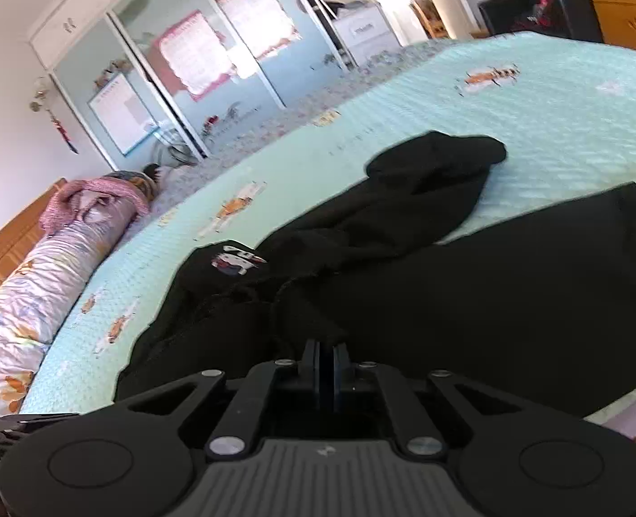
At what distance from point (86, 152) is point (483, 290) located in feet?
9.25

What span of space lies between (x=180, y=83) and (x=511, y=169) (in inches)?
99.28

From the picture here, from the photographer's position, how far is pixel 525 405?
0.06 meters

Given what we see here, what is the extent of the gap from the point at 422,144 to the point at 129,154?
2.73 metres

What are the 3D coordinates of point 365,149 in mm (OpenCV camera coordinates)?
(72, -169, 498)

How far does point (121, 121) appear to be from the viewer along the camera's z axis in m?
2.18

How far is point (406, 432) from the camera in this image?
59 mm

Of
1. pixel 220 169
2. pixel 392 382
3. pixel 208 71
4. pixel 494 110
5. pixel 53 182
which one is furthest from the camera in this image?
pixel 208 71

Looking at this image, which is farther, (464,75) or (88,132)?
(88,132)

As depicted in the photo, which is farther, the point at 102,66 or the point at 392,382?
the point at 102,66

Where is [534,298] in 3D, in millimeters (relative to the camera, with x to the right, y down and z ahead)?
(122, 22, 161)

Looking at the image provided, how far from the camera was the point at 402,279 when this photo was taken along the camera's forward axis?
0.21m

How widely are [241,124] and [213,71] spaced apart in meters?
0.48

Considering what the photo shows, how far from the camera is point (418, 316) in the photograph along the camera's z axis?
183 millimetres

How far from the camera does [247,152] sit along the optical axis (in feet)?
3.54

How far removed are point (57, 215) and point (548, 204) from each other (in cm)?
147.1

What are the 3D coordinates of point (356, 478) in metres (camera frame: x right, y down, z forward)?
(0.006, 0.038, 0.049)

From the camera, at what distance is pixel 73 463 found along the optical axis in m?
0.04

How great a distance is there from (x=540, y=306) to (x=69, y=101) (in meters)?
3.14

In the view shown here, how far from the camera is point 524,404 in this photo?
64mm

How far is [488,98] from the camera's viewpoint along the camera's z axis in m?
0.42

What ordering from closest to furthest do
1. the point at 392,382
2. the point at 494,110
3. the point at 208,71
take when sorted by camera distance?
1. the point at 392,382
2. the point at 494,110
3. the point at 208,71

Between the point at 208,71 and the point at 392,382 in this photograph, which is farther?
the point at 208,71
